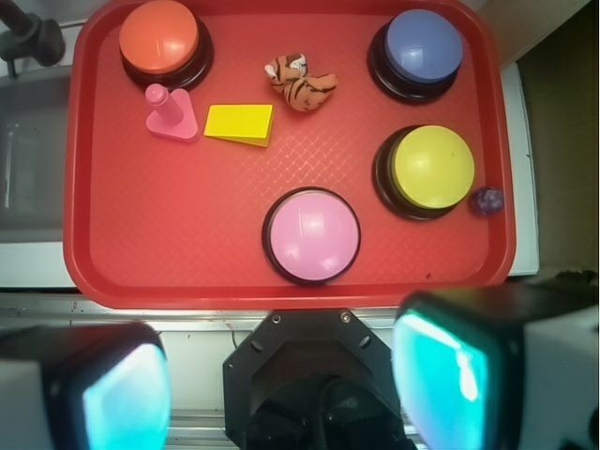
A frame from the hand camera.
Q: How far away from the viewer does the pink button at [311, 235] sit (centimetres)? Tell me briefly.
A: Maybe 25.0 cm.
Q: depth of pixel [200, 375]
Measure in centimetres. Tell me briefly.
A: About 27.9 cm.
Q: From pixel [72, 245], how far is the red tray at [170, 235] (centimetres)? Tell me briefly.
A: Close to 8.5 cm.
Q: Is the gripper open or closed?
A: It is open.
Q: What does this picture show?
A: A robot's gripper is positioned near a red tray that holds several colourful dome-shaped buttons and a few small objects, with part of a sink at the left.
Q: What depth does the camera see the red tray at [170, 235] at (centimetres)? Tell me briefly.
A: Maybe 28.4 cm.
